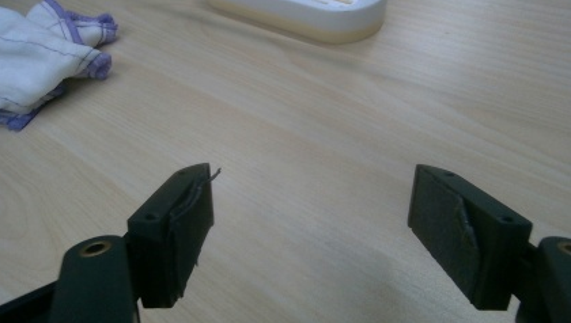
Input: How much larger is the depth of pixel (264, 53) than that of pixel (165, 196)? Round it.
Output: 6 inches
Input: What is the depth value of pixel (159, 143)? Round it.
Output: 7 inches
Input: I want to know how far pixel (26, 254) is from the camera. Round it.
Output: 6 inches
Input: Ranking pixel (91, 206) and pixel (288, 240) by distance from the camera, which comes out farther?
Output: pixel (91, 206)
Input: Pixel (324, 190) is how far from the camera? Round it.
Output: 6 inches
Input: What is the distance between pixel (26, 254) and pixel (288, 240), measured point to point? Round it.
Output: 5 inches
